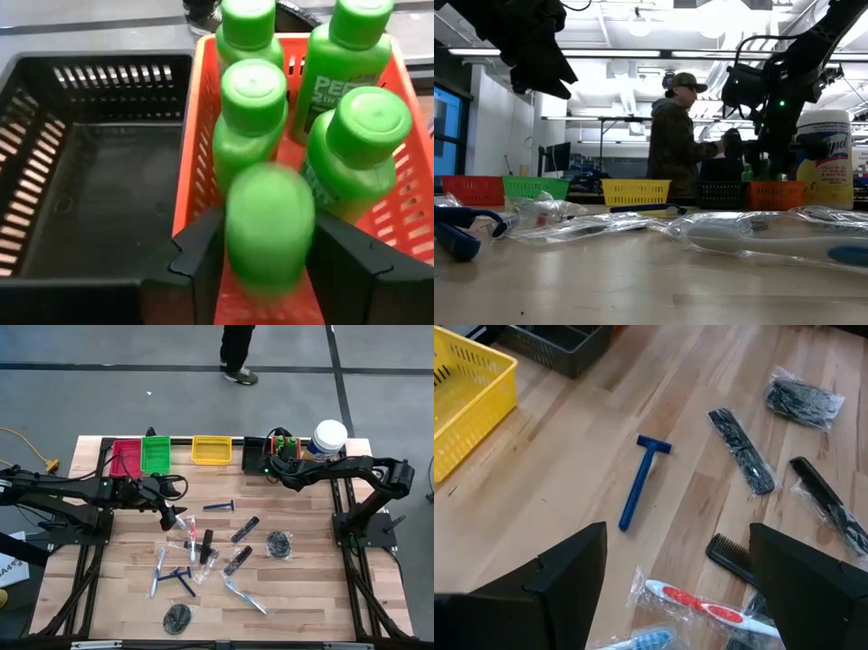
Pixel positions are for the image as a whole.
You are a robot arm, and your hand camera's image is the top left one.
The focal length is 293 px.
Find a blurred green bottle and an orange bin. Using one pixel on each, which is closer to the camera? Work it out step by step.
Blurred green bottle: at (269, 195), depth: about 8.8 cm
Orange bin: at (413, 216), depth: about 13.3 cm
Compare the depths: 8.8 < 13.3
Answer: blurred green bottle
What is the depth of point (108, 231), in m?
0.17
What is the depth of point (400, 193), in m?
0.14
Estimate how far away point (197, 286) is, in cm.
6.2
